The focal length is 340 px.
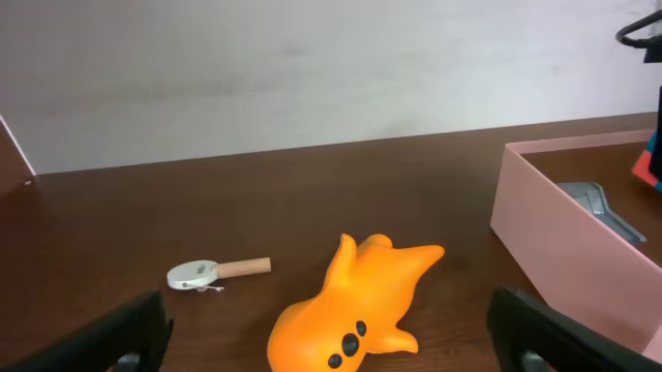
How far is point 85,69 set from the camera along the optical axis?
0.542 m

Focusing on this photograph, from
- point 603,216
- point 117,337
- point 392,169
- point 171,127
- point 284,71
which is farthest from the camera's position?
point 171,127

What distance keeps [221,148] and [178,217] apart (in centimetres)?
19.6

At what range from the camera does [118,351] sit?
74mm

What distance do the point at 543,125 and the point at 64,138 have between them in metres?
0.865

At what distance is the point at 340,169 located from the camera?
53.2 centimetres

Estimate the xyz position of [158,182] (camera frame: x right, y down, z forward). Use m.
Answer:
(-0.287, -0.008, 0.552)

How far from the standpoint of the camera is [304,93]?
0.574 metres

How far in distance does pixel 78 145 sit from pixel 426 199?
614 millimetres

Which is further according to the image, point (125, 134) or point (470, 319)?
point (125, 134)

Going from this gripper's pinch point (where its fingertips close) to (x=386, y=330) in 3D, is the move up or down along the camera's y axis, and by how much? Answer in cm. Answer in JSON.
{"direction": "down", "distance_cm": 7.2}

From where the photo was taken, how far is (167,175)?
57.3cm

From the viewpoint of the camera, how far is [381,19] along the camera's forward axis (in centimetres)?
52.4

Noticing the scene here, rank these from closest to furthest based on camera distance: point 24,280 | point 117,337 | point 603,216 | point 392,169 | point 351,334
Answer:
point 117,337 < point 351,334 < point 603,216 < point 24,280 < point 392,169

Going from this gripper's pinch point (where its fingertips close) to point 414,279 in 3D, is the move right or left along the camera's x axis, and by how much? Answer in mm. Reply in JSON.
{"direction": "right", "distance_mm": 66}

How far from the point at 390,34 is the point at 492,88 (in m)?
0.206

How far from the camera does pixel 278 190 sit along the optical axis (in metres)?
0.495

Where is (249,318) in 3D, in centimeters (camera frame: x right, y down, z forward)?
(-7.4, 11.8, 30.0)

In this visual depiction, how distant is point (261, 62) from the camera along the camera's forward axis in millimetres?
547

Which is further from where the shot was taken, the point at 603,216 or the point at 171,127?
the point at 171,127

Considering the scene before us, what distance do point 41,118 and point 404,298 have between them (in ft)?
2.220

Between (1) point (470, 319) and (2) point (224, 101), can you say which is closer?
(1) point (470, 319)

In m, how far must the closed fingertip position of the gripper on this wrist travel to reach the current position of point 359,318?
0.143

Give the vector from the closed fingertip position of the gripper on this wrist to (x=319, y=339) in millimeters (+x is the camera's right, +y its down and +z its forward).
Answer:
(-7, 61, 112)

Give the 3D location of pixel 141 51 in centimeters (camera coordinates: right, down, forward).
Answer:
(-30.6, -21.7, 53.1)

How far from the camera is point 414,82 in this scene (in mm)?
573

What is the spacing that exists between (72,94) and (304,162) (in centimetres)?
40.7
